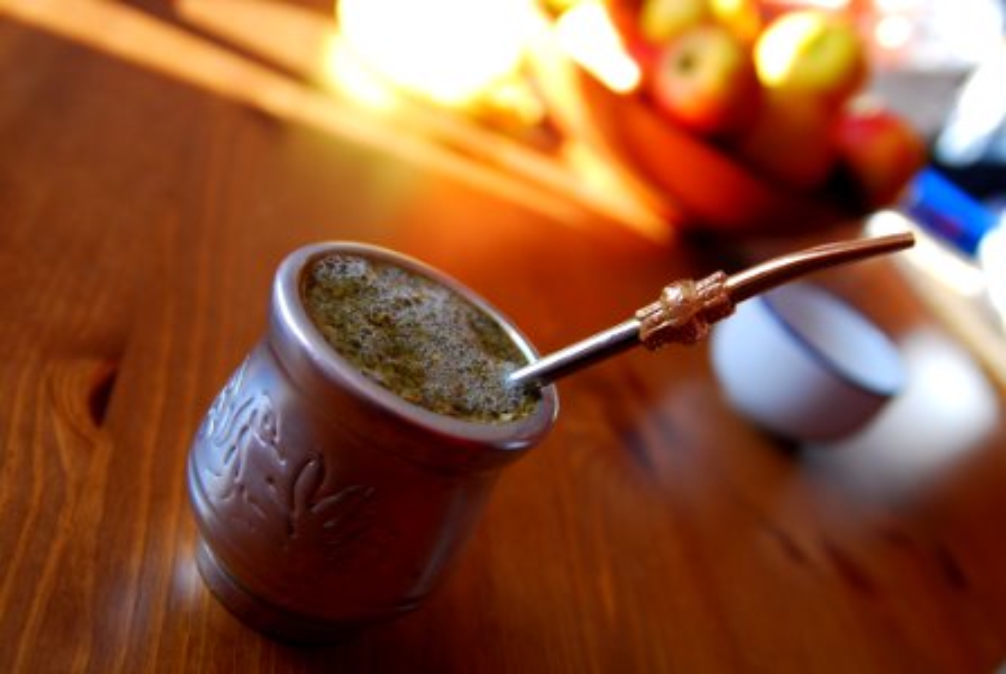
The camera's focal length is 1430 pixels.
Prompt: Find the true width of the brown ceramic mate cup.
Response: 7.9 cm.

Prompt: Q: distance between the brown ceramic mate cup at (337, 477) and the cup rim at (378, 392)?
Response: 2.8 cm.

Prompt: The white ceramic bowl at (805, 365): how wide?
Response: 8.1 cm.

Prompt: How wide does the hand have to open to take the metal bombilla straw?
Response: 1.5 cm.

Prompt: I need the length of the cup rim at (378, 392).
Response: 8.3 cm.

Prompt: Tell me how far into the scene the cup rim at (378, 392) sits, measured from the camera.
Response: 37.6 cm.

